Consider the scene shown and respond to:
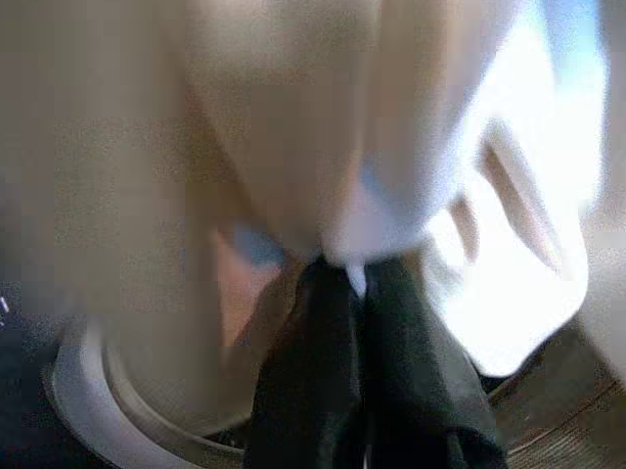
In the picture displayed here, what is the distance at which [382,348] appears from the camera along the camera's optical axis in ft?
0.208

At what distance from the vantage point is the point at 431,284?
8.6 centimetres

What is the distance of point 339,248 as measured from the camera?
0.070 m

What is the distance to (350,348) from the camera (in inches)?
2.48

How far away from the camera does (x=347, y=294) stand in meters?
0.071

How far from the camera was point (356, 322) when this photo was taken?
6.8 centimetres

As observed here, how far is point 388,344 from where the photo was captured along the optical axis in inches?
2.50

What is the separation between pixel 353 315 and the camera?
6.8cm

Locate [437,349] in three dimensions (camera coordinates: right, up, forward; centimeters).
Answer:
(1.9, -1.8, 6.3)

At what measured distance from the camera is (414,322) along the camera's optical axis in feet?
0.218
